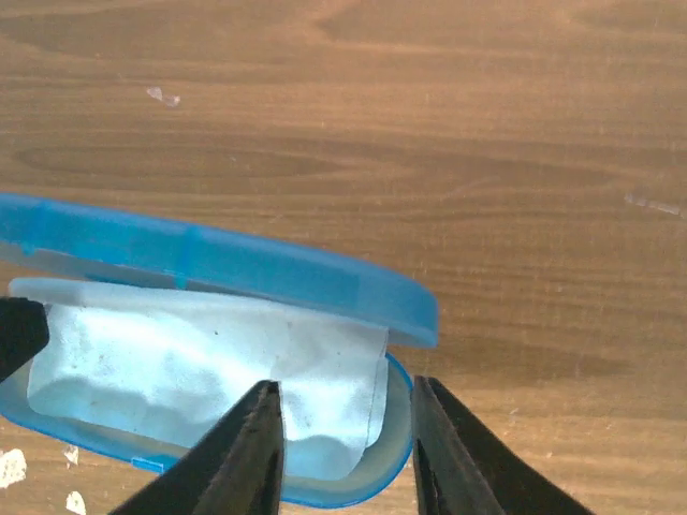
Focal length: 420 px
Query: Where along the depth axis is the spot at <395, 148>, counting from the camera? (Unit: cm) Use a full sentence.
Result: The spot at <395, 148> sits 17.4 cm from the camera.
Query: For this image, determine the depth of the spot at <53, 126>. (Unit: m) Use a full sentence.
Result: Relative to the camera, the spot at <53, 126> sits at a depth of 0.201 m.
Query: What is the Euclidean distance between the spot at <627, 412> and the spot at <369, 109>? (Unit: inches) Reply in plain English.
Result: Straight-line distance, the spot at <627, 412> to the spot at <369, 109>: 5.9 in.
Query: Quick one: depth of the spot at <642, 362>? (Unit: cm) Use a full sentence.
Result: The camera is separated from the spot at <642, 362> by 14.6 cm.
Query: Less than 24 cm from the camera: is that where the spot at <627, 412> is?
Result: Yes
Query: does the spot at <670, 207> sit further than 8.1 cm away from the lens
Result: Yes
